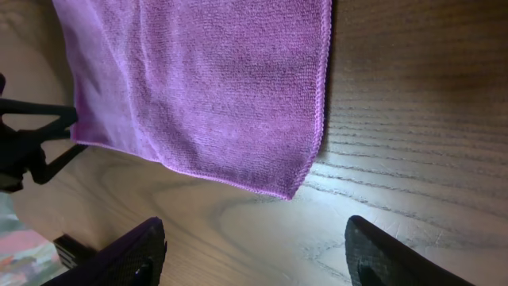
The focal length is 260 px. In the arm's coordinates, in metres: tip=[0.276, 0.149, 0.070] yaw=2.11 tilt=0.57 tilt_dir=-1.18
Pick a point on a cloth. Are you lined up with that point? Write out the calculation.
Cloth: pixel (200, 71)
Spot straight below the gripper: (323, 159)
Error right in the image ≈ -0.096 m
Error up in the image ≈ 0.049 m
Image right, in the arm's axes = (cos(yaw), sin(yaw)) = (cos(2.11), sin(2.11)) = (-0.513, 0.858)
Image up, in the arm's axes = (-sin(yaw), cos(yaw)) = (-0.858, -0.513)
Move = error right · image right + error up · image up = -0.096 · (-0.513, 0.858) + 0.049 · (-0.858, -0.513) = (0.007, -0.108) m
Target = tip + move = (0.276, 0.149) + (0.007, -0.108) = (0.283, 0.041) m
Length of the move = √(0.007² + (-0.108)²) = 0.108 m
Lined up (within 0.02 m)? 0.108 ≥ 0.02, so no
